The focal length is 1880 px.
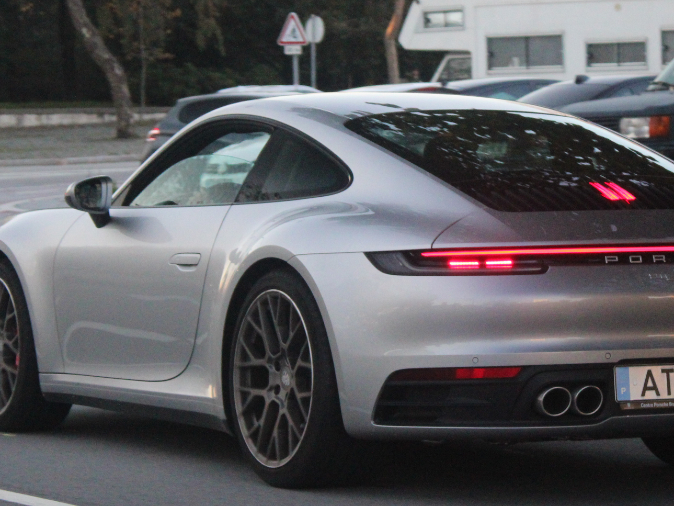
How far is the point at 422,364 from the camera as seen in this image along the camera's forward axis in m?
6.00

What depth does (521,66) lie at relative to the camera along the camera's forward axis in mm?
33433

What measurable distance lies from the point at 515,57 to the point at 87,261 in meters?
26.5

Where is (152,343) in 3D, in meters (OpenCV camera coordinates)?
(-0.71, 0.35, 7.25)

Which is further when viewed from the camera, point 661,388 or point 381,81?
point 381,81

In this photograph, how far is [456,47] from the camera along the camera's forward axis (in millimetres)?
34932

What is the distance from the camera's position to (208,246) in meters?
6.95

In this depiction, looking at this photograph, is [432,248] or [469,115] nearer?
[432,248]

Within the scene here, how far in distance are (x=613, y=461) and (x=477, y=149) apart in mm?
1482

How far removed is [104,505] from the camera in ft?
21.1

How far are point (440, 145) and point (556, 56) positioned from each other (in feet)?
86.7

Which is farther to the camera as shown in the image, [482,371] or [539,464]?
[539,464]

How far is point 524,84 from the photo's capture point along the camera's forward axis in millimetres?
28066

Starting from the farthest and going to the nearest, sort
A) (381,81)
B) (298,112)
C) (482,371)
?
(381,81)
(298,112)
(482,371)

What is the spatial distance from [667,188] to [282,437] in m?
1.62

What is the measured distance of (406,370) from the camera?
6023mm

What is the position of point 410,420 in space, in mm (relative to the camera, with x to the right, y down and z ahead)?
(237, 544, 6086)

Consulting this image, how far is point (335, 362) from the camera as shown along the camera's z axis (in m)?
6.19

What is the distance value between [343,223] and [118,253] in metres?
1.46

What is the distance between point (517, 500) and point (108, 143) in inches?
1747

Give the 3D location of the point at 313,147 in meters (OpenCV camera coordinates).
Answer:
(-0.08, -0.38, 6.82)

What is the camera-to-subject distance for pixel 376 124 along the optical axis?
6.90 m

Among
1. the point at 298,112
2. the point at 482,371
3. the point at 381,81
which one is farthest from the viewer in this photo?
the point at 381,81
